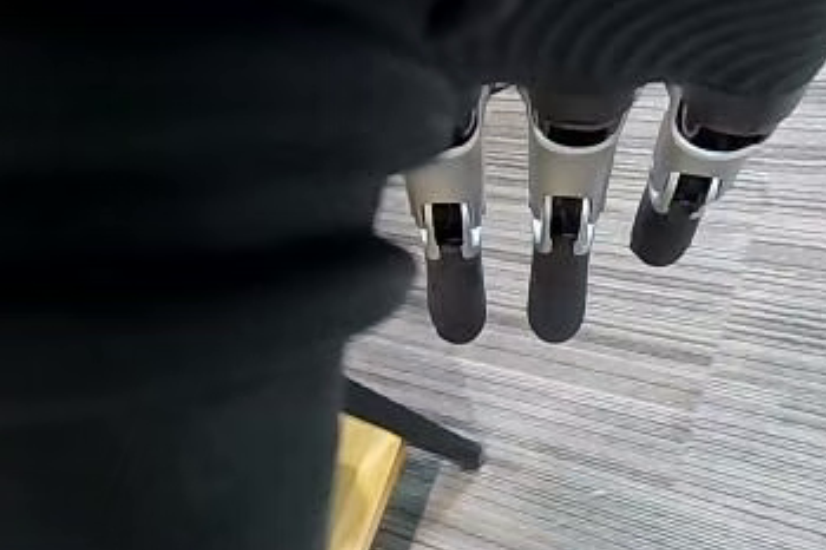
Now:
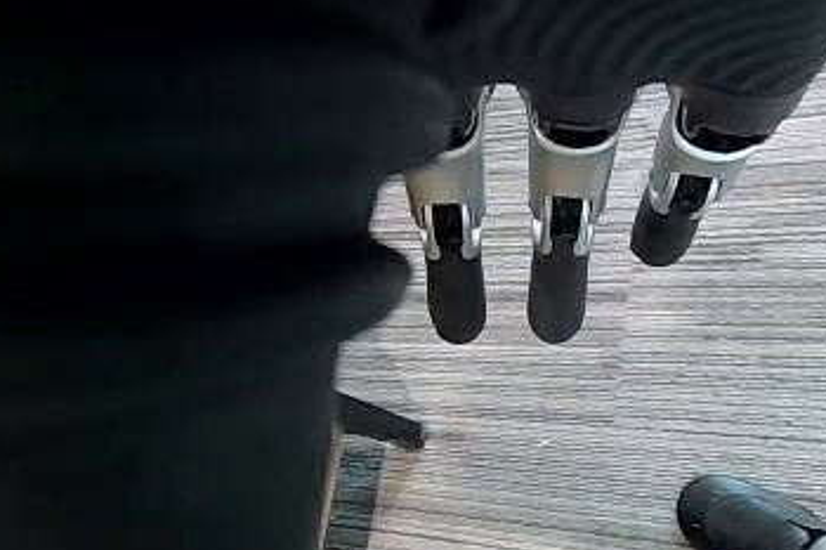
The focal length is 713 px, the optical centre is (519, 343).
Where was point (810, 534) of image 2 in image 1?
out of view
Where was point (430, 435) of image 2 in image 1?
[488, 459]
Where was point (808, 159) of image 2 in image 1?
out of view
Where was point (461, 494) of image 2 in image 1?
[507, 525]
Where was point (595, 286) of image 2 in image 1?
[678, 344]
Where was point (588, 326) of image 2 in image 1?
[664, 384]
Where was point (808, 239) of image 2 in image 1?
out of view
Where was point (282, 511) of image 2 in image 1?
on the gripper
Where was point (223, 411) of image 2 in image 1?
on the gripper
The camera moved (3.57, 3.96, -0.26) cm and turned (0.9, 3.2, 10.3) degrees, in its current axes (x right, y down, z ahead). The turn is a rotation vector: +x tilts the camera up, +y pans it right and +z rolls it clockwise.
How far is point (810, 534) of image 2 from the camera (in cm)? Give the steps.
Same point in image 1: out of view, so can't triangulate
Depth by eye ≈ 49.7 cm
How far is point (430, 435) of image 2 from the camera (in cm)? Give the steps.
Same point in image 1: (488, 459)
Lens distortion: small
With the camera's turn undone = (488, 459) rotated by (-0.9, -3.2, -10.3) degrees = (470, 478)
Parallax in y = 478 − 435 = 43 px
Pixels from centre = 478 − 343 = 135 px
Depth = (focal length × move down − pixels from centre × move ahead) ÷ parallax = (713 × 3.96 − 135 × (-0.26)) ÷ 43 = (2823.48 − (-35.1)) ÷ 43 = 2858.58 ÷ 43 = 66.5 cm
